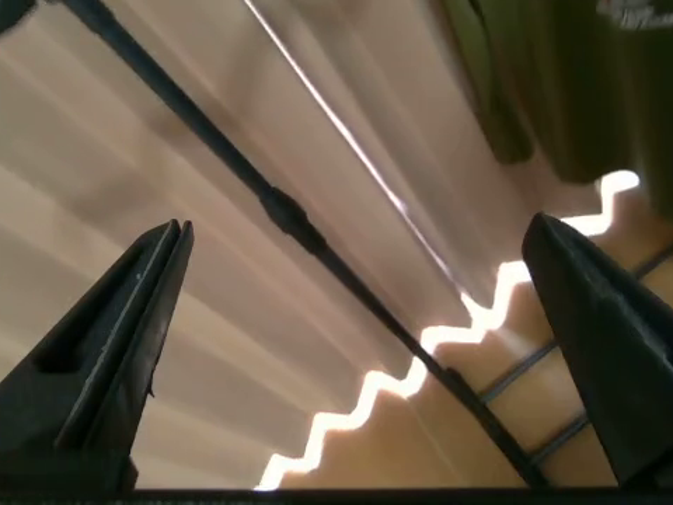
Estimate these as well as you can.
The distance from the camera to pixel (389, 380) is 46.9 inches.
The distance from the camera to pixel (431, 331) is 44.9 inches.
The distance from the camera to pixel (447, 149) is 33.2 inches.
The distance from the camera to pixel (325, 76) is 26.8 inches.
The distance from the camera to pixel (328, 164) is 30.1 inches.
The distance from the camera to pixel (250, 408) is 40.9 inches.
